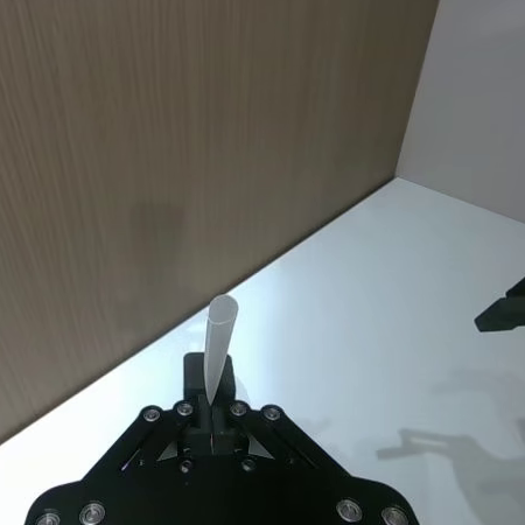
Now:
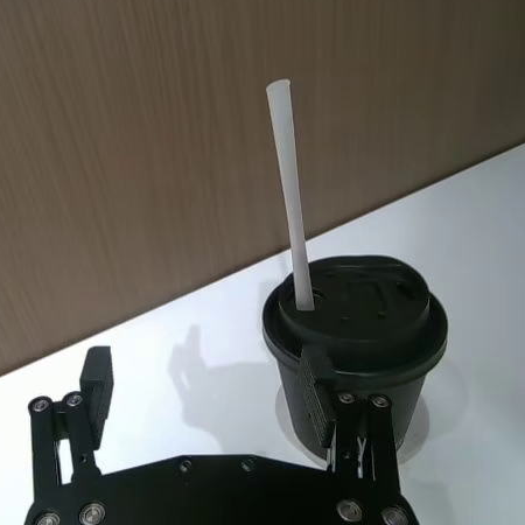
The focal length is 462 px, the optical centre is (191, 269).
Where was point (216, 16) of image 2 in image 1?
[98, 177]
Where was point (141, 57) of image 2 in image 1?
[27, 225]
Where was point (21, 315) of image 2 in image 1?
out of view
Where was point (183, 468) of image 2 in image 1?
on the gripper
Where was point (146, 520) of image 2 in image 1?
on the gripper
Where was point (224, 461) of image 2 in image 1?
on the gripper
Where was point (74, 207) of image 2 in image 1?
out of view
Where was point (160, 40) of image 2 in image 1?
[45, 207]
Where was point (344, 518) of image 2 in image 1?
on the gripper
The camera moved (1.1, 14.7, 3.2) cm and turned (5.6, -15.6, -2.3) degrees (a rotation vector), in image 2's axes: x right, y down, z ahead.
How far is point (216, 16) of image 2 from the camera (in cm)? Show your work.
Same point in image 1: (98, 177)
Lens distortion: small
Corrected for the turn = (98, 177) rotated by (-5.6, 15.6, 2.3) degrees = (228, 223)
Disparity in y = 223 - 16 = 207 px
Pixels from centre = 223 - 269 = -46 px
Depth = (focal length * move down - pixels from centre * move ahead) / disparity = (462 * 14.7 - (-46) * 3.2) / 207 = (6791.4 - (-147.2)) / 207 = 6938.6 / 207 = 33.5 cm
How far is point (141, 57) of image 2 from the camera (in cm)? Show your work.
Same point in image 1: (27, 225)
Lens distortion: small
Corrected for the turn = (27, 225) rotated by (-5.6, 15.6, 2.3) degrees = (161, 268)
Disparity in y = 268 - 57 = 211 px
Pixels from centre = 268 - 269 = -1 px
Depth = (focal length * move down - pixels from centre * move ahead) / disparity = (462 * 14.7 - (-1) * 3.2) / 211 = (6791.4 - (-3.2)) / 211 = 6794.6 / 211 = 32.2 cm
